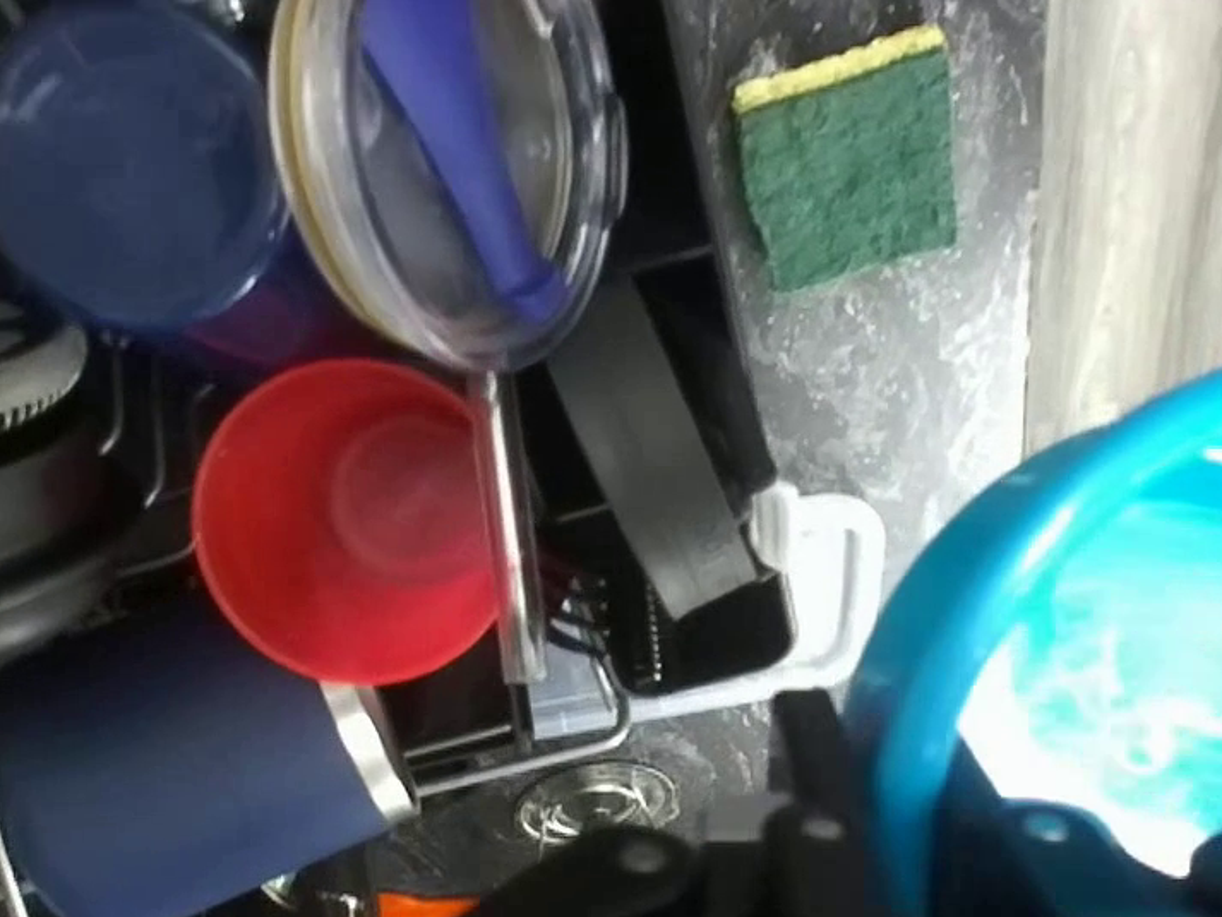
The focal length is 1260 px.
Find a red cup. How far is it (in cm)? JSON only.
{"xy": [343, 545], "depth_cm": 35.8}
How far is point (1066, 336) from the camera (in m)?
1.75
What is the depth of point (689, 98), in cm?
25.5
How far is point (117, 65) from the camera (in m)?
0.22
